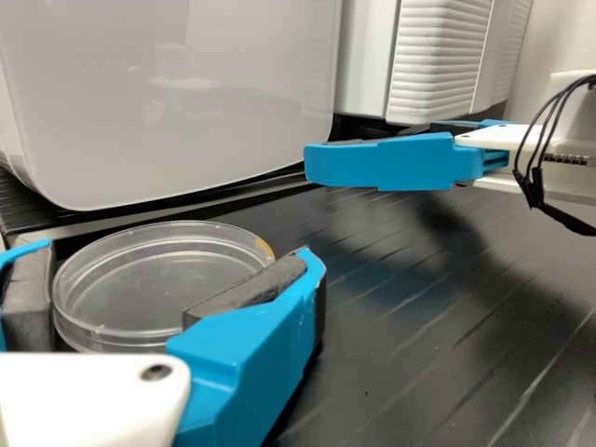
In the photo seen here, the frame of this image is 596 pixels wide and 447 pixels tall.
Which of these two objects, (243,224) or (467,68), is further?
(467,68)

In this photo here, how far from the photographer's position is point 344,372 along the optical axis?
0.497 ft

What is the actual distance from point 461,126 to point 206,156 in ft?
0.64

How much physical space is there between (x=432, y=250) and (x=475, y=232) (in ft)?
0.15

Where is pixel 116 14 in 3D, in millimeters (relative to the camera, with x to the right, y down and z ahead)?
(-97, -112, 229)

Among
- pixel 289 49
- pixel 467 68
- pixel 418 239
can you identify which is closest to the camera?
pixel 418 239

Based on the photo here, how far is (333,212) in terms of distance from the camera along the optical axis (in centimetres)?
29.5

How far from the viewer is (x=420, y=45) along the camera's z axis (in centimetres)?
36.1

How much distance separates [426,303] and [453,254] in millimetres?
58

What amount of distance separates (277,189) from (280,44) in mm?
116

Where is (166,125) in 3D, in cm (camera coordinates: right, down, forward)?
(-8.3, -6.2, 27.1)

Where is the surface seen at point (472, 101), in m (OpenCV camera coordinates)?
(0.196, -0.132, 0.465)

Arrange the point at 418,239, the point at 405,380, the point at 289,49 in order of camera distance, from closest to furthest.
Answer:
1. the point at 405,380
2. the point at 418,239
3. the point at 289,49

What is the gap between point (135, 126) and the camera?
0.26 metres

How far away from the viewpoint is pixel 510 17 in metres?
0.48

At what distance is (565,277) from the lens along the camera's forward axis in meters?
0.22

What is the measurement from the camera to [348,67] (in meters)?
0.40

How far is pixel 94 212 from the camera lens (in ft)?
0.91

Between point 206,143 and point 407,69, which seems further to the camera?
point 407,69

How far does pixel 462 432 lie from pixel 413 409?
16 millimetres

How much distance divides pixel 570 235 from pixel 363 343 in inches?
7.52

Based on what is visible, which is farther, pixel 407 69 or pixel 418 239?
pixel 407 69

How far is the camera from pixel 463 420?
0.13 metres
